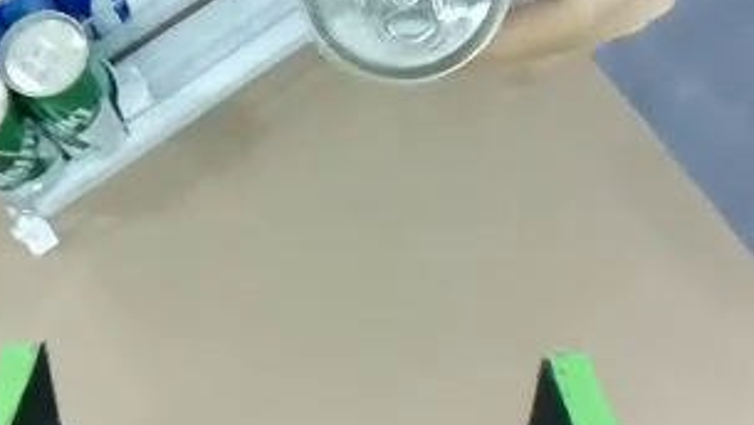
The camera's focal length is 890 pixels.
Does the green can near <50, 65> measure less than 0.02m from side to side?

no

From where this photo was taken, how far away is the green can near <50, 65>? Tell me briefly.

The range from the camera to the green can near <50, 65> is 0.483m.

